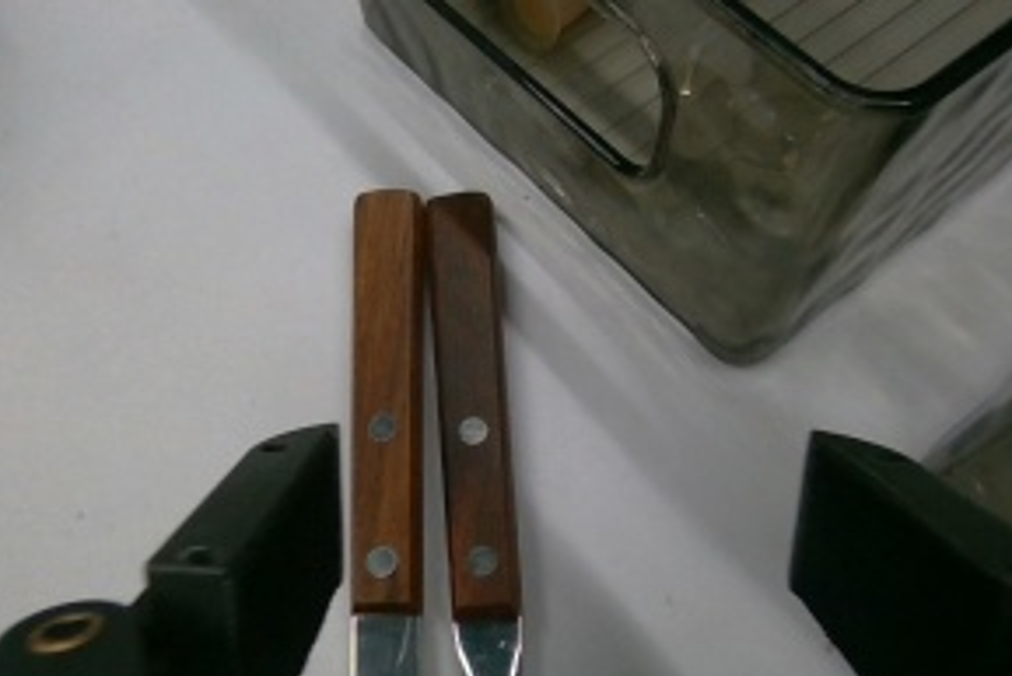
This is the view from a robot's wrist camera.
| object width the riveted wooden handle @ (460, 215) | 1.4 cm |
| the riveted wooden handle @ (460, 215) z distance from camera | 17.4 cm |
